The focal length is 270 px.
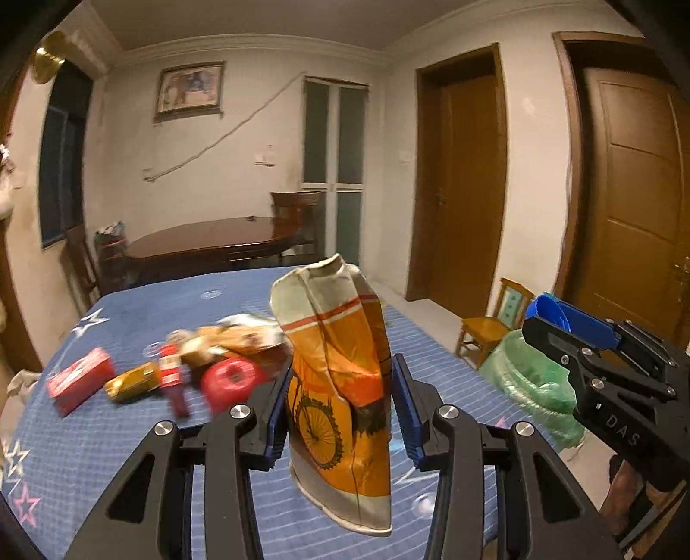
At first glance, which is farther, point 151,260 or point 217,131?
point 217,131

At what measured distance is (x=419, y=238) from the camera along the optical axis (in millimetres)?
2104

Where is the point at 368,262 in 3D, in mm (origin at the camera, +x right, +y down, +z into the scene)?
(238, -330, 2710)

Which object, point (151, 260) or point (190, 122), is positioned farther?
point (190, 122)

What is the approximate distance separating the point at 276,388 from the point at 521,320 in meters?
1.470

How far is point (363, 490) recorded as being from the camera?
0.243ft

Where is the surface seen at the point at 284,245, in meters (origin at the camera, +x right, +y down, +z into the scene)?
(-0.290, -0.233, 1.227)

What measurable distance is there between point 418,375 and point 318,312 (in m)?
0.316

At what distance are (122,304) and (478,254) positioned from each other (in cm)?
199.1

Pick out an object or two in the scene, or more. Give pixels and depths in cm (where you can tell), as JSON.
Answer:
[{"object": "yellow wrapper", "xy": [132, 381], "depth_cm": 26.4}, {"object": "crumpled orange paper cup", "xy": [341, 379], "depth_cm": 8.0}, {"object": "red box", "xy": [78, 386]}]

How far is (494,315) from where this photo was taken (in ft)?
4.607

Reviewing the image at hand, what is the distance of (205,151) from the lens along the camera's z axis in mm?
1717

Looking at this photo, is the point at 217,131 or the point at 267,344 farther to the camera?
the point at 217,131

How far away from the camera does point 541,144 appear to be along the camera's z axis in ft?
3.038

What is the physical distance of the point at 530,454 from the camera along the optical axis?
0.164ft

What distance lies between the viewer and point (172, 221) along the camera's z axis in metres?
1.819

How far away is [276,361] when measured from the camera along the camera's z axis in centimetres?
31.3

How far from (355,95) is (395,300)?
79.70 inches
